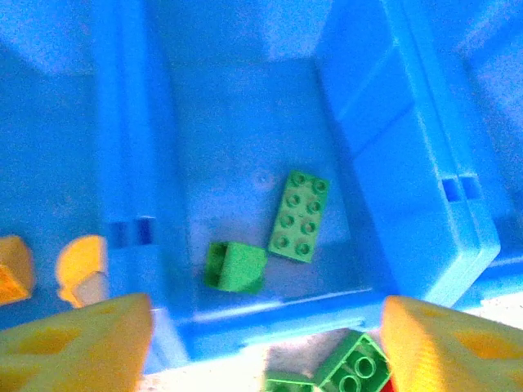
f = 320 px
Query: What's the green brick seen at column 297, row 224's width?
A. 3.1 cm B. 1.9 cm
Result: A
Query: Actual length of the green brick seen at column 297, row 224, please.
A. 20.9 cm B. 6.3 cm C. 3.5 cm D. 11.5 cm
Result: B
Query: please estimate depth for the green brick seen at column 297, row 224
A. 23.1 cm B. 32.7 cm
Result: A
